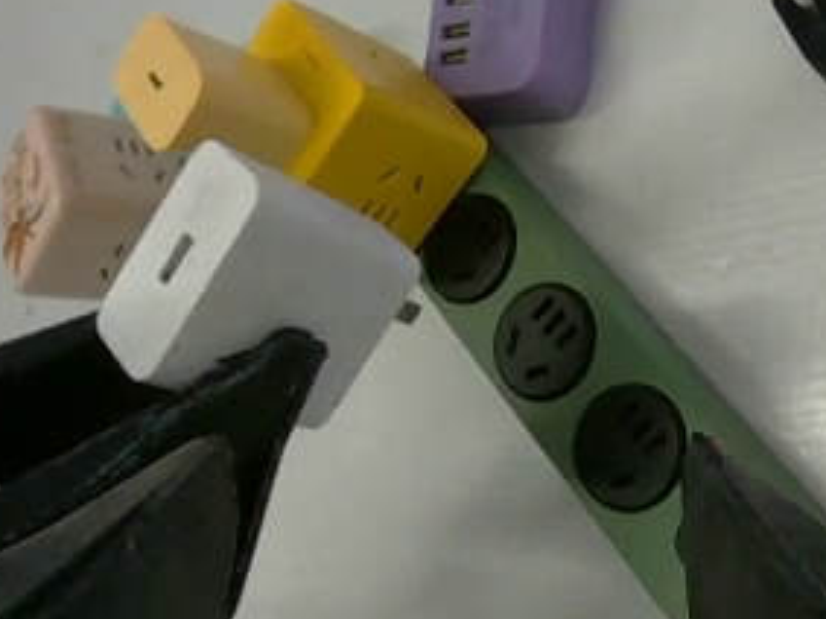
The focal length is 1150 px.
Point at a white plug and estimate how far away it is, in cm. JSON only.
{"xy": [246, 252], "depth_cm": 25.4}
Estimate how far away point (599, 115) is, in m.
0.390
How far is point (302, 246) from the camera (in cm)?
26.3
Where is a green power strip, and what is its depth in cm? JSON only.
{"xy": [602, 389], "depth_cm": 33.8}
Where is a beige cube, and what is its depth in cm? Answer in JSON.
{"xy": [83, 185], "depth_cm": 41.7}
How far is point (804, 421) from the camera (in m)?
0.330
